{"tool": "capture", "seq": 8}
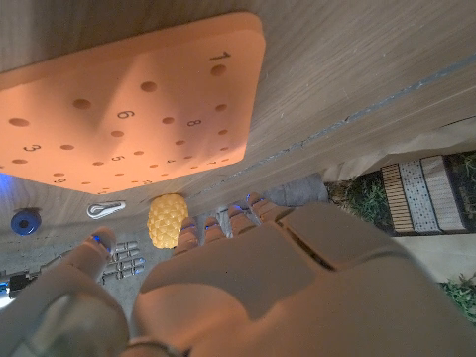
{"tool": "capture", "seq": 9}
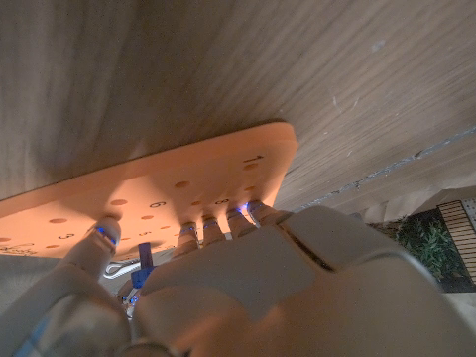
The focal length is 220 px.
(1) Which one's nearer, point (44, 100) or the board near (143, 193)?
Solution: Point (44, 100)
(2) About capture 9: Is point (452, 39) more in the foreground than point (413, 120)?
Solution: Yep
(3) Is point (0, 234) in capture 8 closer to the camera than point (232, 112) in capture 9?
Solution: Nope
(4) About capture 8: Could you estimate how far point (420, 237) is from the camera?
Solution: 447 millimeters
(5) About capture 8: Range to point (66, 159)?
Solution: 169 millimeters
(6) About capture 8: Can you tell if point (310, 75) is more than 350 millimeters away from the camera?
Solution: Nope
